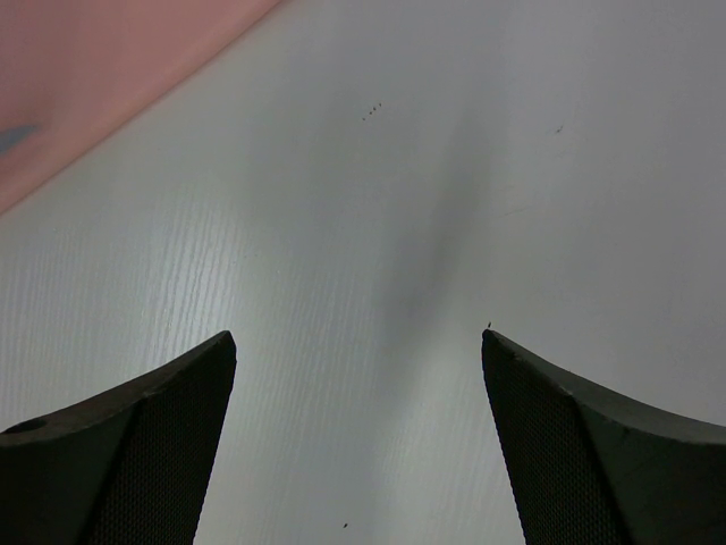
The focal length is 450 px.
Determine the axial distance between the fingertips and the pink cloth located at 84,63. Give it in cm. Reply in plain English. -> Along where the gripper points, the separation between its tips and the pink cloth located at 84,63 is 17.6 centimeters.
Does the pink cloth located at 84,63 appear on the right-hand side relative to the gripper? True or false? -> false
